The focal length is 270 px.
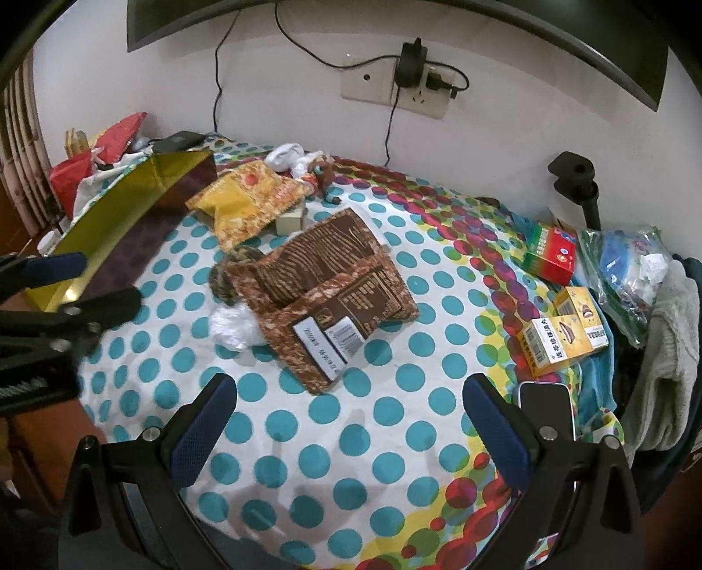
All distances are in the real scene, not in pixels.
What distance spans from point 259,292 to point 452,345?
170 mm

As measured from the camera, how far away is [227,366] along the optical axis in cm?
20.0

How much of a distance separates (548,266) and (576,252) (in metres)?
0.074

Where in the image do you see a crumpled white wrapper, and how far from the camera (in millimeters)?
(233,326), 186 millimeters

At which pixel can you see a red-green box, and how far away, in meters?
(551, 254), 0.281 meters

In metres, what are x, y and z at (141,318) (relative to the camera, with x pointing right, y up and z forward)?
(-0.212, -0.021, 0.214)

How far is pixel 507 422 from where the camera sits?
0.224 feet

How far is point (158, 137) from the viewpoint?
52.8 centimetres

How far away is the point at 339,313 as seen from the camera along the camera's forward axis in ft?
0.609

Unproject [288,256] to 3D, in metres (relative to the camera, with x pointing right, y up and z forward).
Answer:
(-0.044, 0.029, 0.188)

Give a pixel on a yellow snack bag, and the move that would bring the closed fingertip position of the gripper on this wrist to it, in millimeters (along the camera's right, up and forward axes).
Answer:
(250, 200), offset (-118, 151, 157)

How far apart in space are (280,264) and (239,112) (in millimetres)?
478

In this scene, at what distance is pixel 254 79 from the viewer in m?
0.366

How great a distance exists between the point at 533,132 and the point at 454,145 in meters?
0.137

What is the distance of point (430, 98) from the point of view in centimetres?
31.4

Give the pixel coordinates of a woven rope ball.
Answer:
(221, 282)

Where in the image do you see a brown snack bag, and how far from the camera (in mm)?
[329,290], 187 mm

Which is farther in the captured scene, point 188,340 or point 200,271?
point 200,271

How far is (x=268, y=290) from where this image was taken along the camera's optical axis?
0.178 m

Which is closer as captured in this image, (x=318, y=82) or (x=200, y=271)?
(x=200, y=271)

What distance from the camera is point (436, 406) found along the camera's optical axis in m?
0.195

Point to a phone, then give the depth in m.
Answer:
[548,407], 0.184 m

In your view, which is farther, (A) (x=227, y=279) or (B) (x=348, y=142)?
(B) (x=348, y=142)
